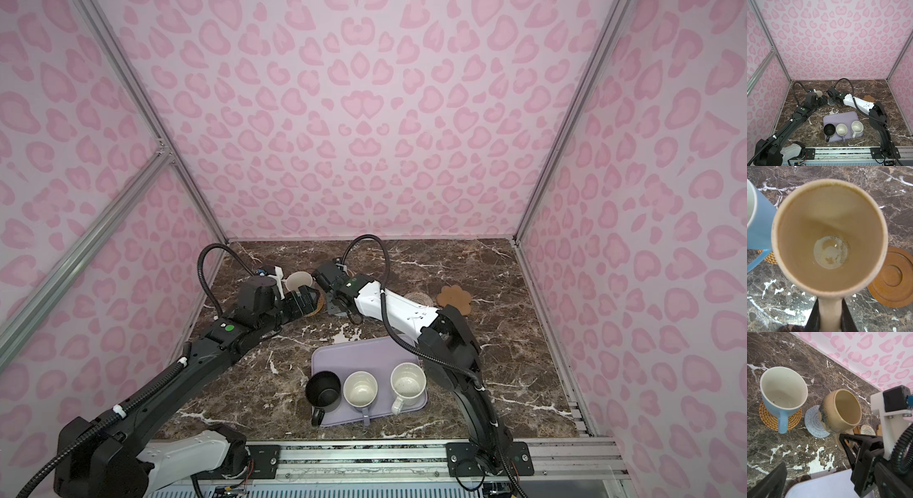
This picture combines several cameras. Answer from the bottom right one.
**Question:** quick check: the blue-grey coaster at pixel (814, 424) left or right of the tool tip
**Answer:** left

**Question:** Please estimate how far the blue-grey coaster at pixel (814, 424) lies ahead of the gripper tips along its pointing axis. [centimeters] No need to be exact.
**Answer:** about 19 centimeters

